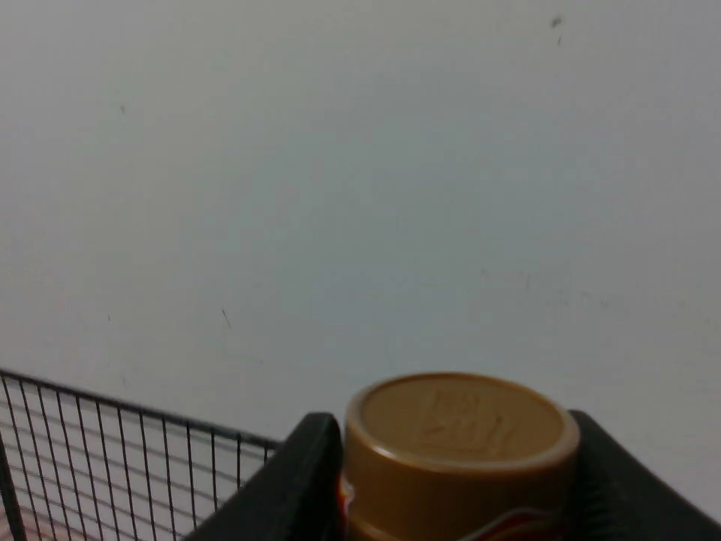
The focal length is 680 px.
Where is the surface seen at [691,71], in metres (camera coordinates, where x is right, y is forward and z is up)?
(0.131, 0.262, 0.079)

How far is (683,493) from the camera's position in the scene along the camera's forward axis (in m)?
0.308

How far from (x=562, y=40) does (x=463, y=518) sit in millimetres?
248

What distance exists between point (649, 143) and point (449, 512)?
0.766ft

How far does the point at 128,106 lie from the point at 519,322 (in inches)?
10.86

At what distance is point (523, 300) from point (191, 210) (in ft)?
0.725

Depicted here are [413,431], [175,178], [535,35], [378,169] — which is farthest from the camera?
[175,178]

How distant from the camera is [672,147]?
0.891 ft

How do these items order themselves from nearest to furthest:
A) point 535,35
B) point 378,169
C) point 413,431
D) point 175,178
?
point 413,431, point 535,35, point 378,169, point 175,178

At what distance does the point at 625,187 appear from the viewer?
11.22 inches

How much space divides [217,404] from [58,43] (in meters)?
0.252

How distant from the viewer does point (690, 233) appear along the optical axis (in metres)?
0.276

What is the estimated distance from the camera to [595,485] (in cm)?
8.6

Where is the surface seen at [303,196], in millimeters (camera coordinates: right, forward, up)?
(-31, 384, 41)

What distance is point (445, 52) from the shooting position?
1.039 feet

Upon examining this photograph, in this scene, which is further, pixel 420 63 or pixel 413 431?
pixel 420 63

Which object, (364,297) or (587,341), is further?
(364,297)

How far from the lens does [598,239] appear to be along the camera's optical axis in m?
0.297

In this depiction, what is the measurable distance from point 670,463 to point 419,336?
138 mm

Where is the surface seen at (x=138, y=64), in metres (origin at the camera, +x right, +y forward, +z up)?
(-0.132, 0.425, 0.123)

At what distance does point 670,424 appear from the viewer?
0.991ft

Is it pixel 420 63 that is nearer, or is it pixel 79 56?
pixel 420 63

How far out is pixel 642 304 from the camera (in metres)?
0.294
